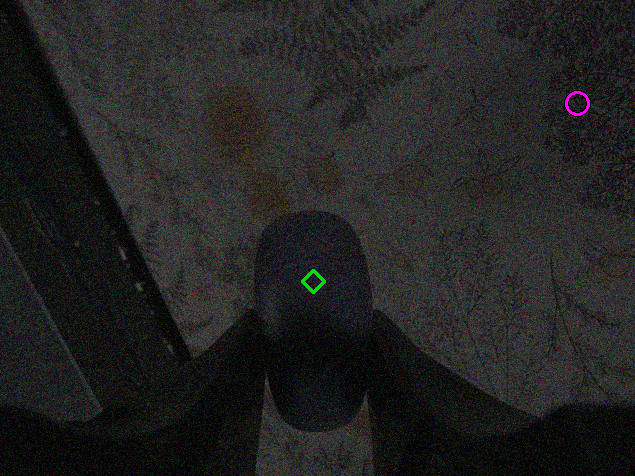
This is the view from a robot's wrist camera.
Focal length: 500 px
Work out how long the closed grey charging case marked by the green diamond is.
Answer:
Estimated 5.4 cm.
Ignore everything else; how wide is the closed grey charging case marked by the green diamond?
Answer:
About 2.5 cm across.
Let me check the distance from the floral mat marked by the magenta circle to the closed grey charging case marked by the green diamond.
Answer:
My estimate is 14.8 cm.
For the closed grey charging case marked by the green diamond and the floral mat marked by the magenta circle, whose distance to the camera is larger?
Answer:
The floral mat, I'd say.
